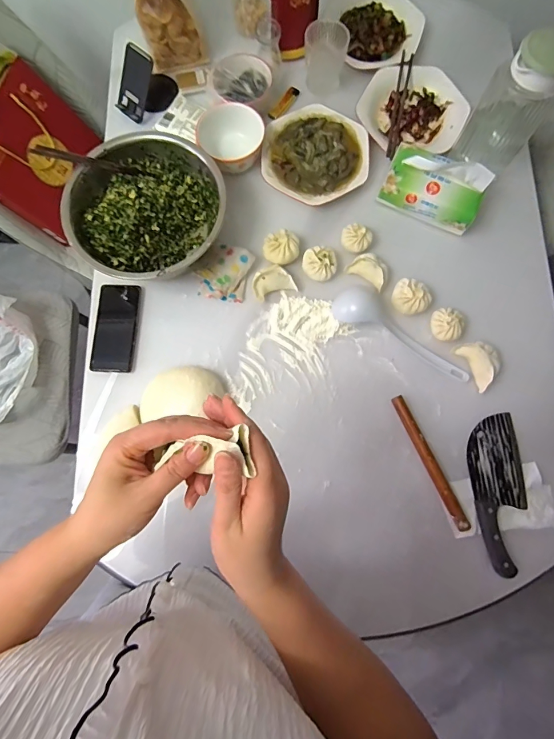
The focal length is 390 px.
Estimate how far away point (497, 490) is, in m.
0.625
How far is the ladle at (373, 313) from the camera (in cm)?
67.9
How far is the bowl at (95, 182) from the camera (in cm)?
68.4
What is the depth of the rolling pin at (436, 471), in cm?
64.3
